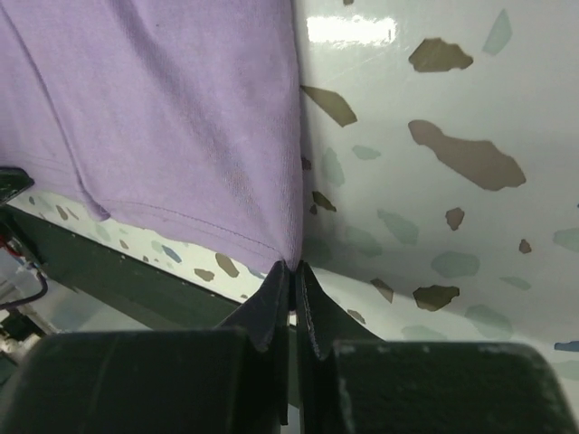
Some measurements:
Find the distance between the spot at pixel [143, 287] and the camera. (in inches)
11.4 inches

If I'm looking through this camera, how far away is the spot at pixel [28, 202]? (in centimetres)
31.5 centimetres

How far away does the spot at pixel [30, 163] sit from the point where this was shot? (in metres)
0.233 metres

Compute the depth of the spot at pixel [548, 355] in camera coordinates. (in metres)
0.121 metres

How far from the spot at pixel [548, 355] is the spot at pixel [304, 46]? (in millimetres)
128 millimetres

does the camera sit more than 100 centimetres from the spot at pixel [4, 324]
yes

